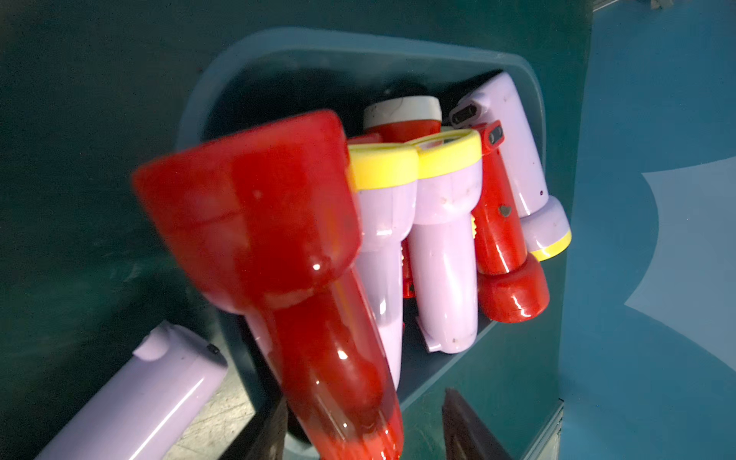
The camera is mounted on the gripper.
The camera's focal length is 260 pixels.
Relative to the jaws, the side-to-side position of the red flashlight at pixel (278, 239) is 0.021 m to the left.
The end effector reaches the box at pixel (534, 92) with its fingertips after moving 0.118 m to the right, 0.094 m up and 0.139 m forward.
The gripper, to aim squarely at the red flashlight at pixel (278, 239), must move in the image up.
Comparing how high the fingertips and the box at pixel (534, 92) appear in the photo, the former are lower.
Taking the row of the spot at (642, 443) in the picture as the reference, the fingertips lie above it.
